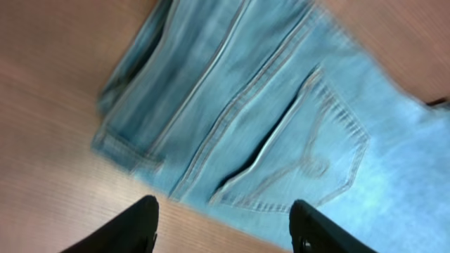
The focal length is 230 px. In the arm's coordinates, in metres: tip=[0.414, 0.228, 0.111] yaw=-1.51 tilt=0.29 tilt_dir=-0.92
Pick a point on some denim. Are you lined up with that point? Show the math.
Denim: pixel (261, 119)
Where the gripper would land: (192, 126)
Gap right in the image ≈ 0.065 m
Gap up in the image ≈ 0.003 m
Image right, in the arm's axes = (cos(yaw), sin(yaw)) = (cos(-1.51), sin(-1.51)) = (0.061, -0.998)
Image up, in the arm's axes = (-sin(yaw), cos(yaw)) = (0.998, 0.061)
Move = gap right × image right + gap up × image up = 0.065 × (0.061, -0.998) + 0.003 × (0.998, 0.061) = (0.007, -0.065) m
Goal = tip + move = (0.414, 0.228) + (0.007, -0.065) = (0.421, 0.163) m
Length of the move = √(0.007² + (-0.065)²) = 0.065 m
Lined up (within 0.02 m)? 0.065 ≥ 0.02, so no
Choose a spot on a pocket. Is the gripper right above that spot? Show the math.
Pocket: pixel (304, 167)
Where the gripper would land: (192, 126)
Gap right in the image ≈ 0.119 m
Gap up in the image ≈ -0.055 m
Image right, in the arm's axes = (cos(yaw), sin(yaw)) = (cos(-1.51), sin(-1.51)) = (0.061, -0.998)
Image up, in the arm's axes = (-sin(yaw), cos(yaw)) = (0.998, 0.061)
Move = gap right × image right + gap up × image up = 0.119 × (0.061, -0.998) + (-0.055) × (0.998, 0.061) = (-0.048, -0.122) m
Goal = tip + move = (0.414, 0.228) + (-0.048, -0.122) = (0.366, 0.106) m
Length of the move = √((-0.048)² + (-0.122)²) = 0.131 m
Lined up (within 0.02 m)? 0.131 ≥ 0.02, so no
